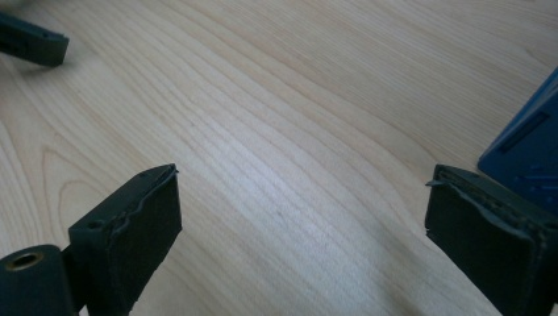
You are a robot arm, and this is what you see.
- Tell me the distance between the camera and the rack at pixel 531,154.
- 10.7 centimetres
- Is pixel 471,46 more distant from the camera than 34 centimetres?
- Nope
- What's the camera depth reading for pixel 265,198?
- 13.1 centimetres
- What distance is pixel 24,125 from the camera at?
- 16.4 centimetres
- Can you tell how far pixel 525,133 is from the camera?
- 10.3 centimetres
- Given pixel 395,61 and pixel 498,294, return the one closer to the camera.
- Pixel 498,294
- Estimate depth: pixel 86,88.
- 17.6 centimetres
